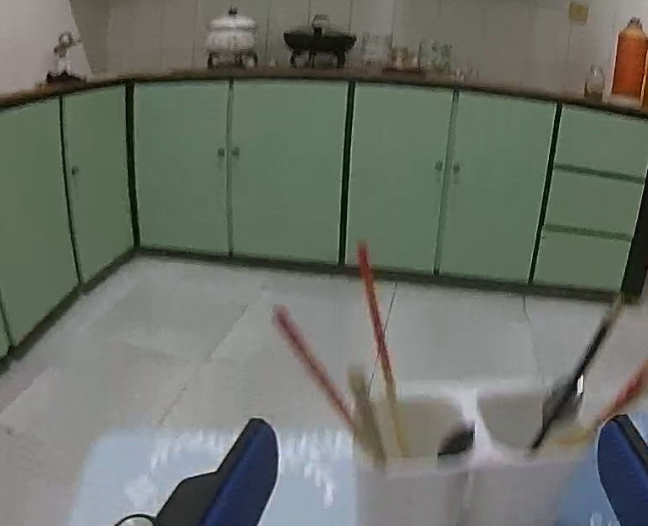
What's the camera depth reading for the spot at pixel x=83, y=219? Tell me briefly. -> The spot at pixel x=83, y=219 sits about 1.8 meters away.
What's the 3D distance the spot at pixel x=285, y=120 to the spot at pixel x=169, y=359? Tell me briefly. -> Around 0.9 meters.
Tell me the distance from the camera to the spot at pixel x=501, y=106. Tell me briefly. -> 1.7 meters from the camera.
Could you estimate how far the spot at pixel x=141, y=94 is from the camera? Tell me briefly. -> Roughly 2.0 meters from the viewpoint.
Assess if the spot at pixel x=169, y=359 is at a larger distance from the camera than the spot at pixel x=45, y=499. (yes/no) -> yes
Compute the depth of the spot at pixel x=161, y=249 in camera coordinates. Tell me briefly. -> The camera is 2.2 meters from the spot at pixel x=161, y=249.
